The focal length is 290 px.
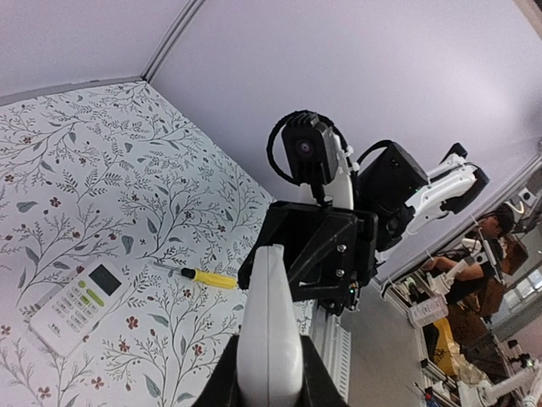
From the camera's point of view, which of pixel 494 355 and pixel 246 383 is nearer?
pixel 246 383

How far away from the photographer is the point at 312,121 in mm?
204

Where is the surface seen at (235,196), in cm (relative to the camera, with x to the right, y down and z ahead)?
(-7.7, -0.9, 67.4)

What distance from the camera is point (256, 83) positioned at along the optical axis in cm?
74.1

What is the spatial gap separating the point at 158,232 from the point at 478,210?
86.2cm

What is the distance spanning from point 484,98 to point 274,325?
84.4 cm

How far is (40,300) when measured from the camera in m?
0.242

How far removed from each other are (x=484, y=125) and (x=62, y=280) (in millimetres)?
962

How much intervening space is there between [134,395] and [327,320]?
0.438 metres

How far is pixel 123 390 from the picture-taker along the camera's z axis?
0.244 meters

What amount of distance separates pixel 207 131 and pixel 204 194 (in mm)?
305

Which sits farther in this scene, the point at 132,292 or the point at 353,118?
the point at 353,118

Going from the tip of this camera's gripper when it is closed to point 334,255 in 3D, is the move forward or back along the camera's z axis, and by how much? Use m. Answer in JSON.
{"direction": "forward", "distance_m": 0.120}

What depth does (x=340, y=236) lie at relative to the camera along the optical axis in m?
0.203

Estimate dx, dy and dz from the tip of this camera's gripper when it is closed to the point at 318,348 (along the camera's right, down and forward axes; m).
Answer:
(0.095, 0.233, 0.409)

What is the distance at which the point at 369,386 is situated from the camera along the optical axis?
51.5 centimetres

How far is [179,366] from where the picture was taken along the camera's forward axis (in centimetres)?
31.2

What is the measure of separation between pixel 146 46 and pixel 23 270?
0.663m

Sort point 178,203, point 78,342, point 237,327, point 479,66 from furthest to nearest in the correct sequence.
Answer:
point 479,66 → point 178,203 → point 237,327 → point 78,342

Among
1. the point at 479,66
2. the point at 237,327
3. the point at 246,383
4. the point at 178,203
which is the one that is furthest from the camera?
the point at 479,66

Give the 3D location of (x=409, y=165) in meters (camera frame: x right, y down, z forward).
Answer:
(0.136, -0.033, 0.255)

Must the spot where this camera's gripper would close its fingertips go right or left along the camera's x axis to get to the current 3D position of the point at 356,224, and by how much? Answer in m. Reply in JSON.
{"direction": "right", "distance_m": 0.068}

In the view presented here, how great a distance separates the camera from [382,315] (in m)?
0.768

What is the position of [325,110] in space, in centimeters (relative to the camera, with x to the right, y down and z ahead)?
(15.0, -23.5, 72.7)

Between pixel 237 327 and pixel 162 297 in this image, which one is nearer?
pixel 162 297

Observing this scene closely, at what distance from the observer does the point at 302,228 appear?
0.240 metres

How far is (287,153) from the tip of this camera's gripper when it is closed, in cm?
16.3
